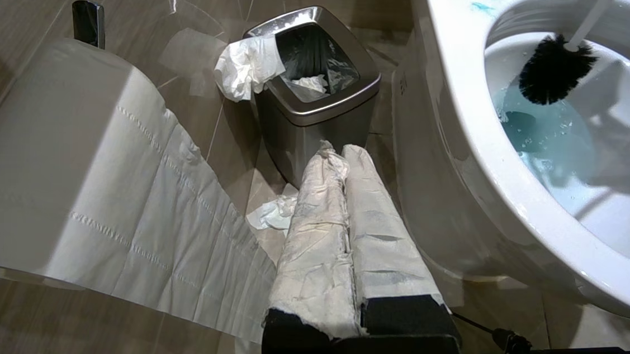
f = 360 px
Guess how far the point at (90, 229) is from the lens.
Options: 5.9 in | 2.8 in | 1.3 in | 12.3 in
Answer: 5.9 in
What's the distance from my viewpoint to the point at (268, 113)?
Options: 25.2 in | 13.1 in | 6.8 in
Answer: 25.2 in
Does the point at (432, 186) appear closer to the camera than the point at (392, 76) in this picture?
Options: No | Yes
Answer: Yes
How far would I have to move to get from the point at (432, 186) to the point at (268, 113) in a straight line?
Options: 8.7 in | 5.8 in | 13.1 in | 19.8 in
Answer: 13.1 in
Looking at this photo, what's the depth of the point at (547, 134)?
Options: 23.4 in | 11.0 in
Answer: 23.4 in
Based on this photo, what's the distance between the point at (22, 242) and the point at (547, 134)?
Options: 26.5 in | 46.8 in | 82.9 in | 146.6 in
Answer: 26.5 in
